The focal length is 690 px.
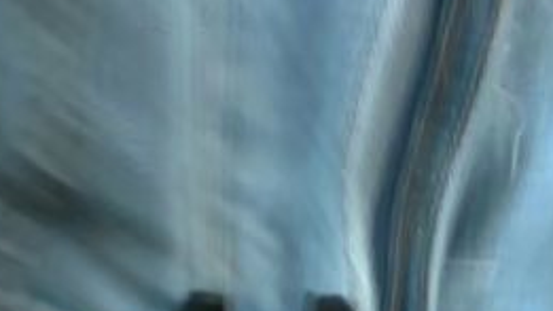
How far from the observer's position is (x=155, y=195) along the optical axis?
0.193 metres

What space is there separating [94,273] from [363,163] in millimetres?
96

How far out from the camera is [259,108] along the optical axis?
0.171 meters

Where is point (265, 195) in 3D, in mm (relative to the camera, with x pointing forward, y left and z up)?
(179, 3, -10)

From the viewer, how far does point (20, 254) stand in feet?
0.728

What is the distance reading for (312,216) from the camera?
0.176m

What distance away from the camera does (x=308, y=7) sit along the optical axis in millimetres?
157

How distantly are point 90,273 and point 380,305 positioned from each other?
0.090 meters

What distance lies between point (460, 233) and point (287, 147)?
0.046m

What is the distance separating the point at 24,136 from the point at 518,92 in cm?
13.9

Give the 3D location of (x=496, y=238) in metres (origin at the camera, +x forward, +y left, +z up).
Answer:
(0.159, -0.050, -0.018)

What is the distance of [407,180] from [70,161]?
0.322ft

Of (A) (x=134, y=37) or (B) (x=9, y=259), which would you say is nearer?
(A) (x=134, y=37)

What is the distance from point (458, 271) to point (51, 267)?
4.91 inches

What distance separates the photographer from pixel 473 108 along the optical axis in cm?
15.0

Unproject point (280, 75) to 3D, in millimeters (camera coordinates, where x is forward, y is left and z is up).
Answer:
(166, -1, 20)

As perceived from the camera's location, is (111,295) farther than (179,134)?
Yes

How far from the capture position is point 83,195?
0.666 ft

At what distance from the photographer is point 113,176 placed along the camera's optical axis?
0.644ft

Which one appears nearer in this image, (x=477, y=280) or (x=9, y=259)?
(x=477, y=280)

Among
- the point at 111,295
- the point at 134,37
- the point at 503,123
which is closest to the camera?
the point at 503,123

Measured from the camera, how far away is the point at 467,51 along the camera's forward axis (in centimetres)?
14.6

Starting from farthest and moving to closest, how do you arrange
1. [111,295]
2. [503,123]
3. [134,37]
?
[111,295]
[134,37]
[503,123]
